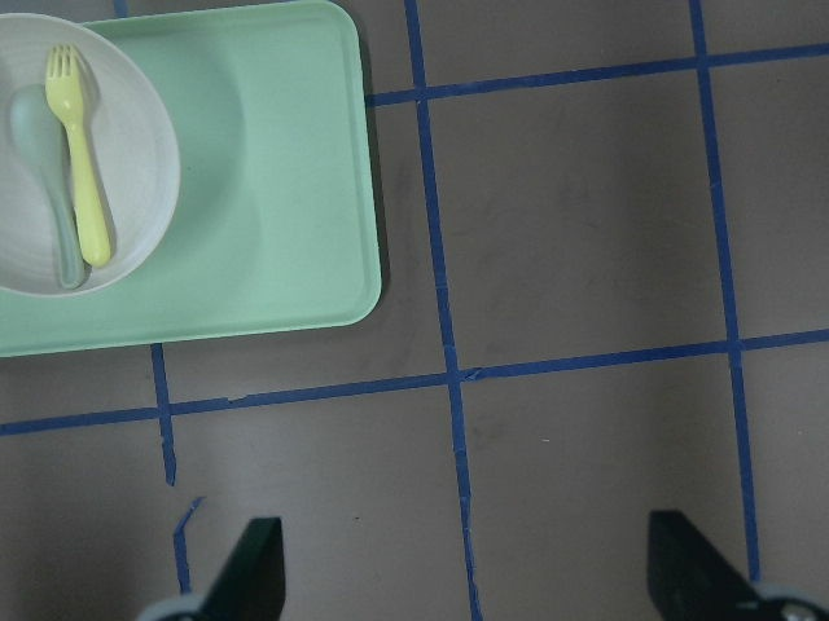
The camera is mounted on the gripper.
Query: Sideways distance, fingertips to the tray at pixel (268, 246)? Use inches.
Result: 5 inches left
Query: What is the depth value of the tray at pixel (268, 246)? Use inches.
Result: approx. 20 inches
Query: From the end effector's own viewpoint, up or down to point at the tray at pixel (268, 246)?
Result: up
